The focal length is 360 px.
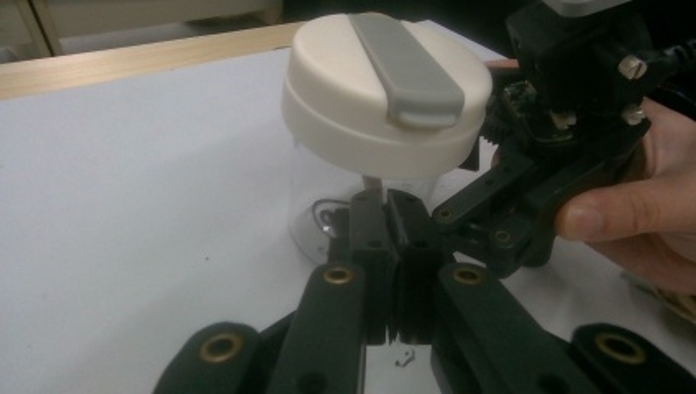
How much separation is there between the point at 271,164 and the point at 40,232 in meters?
0.133

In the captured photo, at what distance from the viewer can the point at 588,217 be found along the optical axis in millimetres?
126

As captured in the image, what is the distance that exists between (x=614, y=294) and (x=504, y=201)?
0.500ft

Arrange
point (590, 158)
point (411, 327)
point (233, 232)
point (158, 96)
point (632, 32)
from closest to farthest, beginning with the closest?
point (411, 327) < point (632, 32) < point (590, 158) < point (233, 232) < point (158, 96)

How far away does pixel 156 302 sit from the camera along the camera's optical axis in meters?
0.170

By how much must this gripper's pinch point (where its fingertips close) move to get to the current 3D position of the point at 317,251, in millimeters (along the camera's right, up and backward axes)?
(-26, -21, -73)

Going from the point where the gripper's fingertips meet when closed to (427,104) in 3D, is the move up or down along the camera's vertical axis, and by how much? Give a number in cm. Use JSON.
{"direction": "up", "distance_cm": 3.6}

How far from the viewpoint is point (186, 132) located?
0.261m

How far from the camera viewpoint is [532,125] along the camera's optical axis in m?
0.143

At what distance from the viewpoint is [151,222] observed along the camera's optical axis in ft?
0.659

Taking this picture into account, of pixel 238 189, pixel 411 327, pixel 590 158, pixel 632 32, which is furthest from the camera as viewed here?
pixel 238 189

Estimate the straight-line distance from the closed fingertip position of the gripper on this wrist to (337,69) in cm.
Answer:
5.2

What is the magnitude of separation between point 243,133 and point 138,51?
0.662ft

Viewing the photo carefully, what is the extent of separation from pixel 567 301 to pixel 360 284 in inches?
7.95

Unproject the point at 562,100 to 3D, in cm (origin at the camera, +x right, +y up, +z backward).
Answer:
(7.9, 3.6, -13.0)

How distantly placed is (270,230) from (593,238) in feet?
0.523

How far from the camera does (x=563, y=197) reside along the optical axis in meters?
0.128

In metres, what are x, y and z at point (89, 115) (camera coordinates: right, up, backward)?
(-0.187, 0.059, -0.255)

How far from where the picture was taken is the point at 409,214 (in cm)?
9.4

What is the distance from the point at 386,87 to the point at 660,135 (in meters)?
0.125

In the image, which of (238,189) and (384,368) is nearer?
(384,368)

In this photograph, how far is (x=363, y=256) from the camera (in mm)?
80

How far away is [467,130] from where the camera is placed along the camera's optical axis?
0.128m

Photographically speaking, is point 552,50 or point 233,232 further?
point 233,232

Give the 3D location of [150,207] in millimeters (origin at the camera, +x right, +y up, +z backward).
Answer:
(-116, -6, -208)

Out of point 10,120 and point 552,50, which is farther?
point 10,120

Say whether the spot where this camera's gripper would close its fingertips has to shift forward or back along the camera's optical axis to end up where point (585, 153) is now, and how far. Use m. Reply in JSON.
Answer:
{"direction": "forward", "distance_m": 0.019}
